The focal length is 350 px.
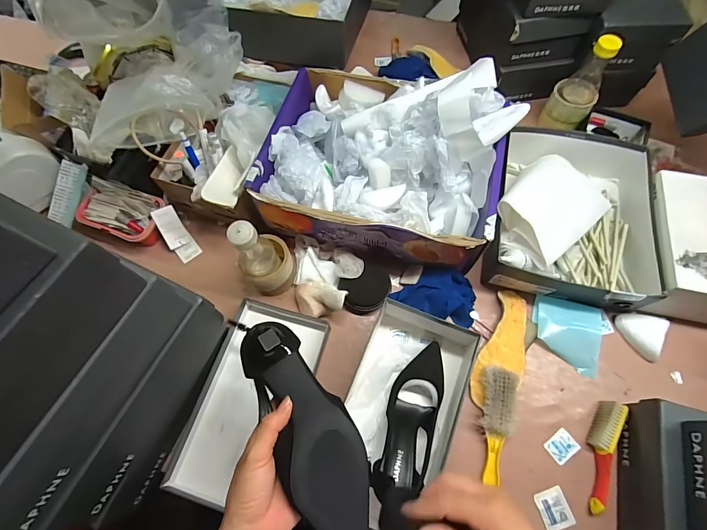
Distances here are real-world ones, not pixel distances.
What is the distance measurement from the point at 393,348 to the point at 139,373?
0.36 m

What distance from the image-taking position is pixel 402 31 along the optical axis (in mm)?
942

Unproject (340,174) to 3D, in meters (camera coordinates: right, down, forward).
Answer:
(-0.024, -0.172, 0.669)

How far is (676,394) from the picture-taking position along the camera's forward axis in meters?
0.56

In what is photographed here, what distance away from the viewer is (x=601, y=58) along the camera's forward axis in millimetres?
637

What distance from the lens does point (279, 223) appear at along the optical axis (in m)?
0.66

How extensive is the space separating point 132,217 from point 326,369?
48.6 cm

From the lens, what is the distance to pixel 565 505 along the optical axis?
19.98 inches

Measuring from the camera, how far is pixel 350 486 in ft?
1.06

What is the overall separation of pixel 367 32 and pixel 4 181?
90.5 cm

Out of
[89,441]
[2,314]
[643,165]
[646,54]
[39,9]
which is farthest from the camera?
[646,54]

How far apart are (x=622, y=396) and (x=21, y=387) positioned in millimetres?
772

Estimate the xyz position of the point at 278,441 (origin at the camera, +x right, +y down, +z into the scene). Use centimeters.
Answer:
(-7.2, 16.9, 33.5)

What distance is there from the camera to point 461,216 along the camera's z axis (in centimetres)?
59.1

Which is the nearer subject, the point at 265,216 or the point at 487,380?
the point at 487,380

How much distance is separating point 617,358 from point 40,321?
2.520 ft

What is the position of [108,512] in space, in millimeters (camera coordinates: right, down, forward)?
(-319, 322, 456)

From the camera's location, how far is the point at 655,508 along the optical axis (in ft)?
1.48

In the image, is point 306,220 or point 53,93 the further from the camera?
point 53,93

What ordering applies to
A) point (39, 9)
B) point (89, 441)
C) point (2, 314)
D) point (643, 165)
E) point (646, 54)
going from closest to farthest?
point (2, 314)
point (89, 441)
point (39, 9)
point (643, 165)
point (646, 54)

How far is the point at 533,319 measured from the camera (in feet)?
2.01

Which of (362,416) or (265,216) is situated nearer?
(362,416)

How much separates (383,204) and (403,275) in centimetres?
14.0
